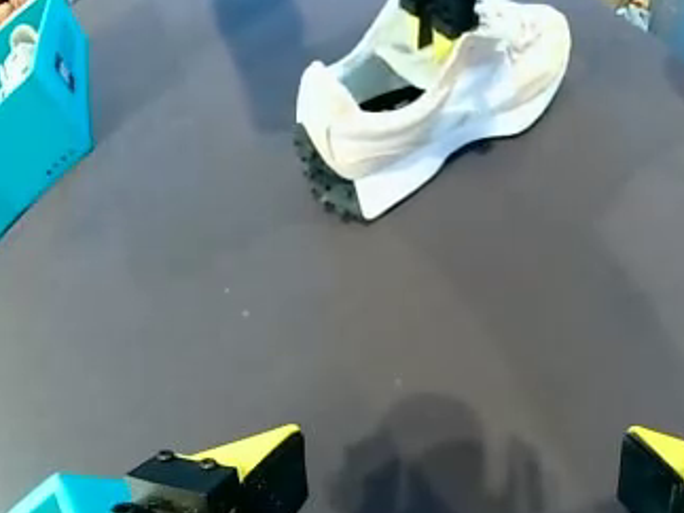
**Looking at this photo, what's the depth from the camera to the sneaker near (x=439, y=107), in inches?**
11.7 inches

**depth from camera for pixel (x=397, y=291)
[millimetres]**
324 millimetres

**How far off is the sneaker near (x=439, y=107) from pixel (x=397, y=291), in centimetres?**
13.6 centimetres

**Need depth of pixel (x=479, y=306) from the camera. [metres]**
0.305 metres

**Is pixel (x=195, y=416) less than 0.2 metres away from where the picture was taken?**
No

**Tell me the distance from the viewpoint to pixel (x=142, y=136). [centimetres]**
47.3 centimetres

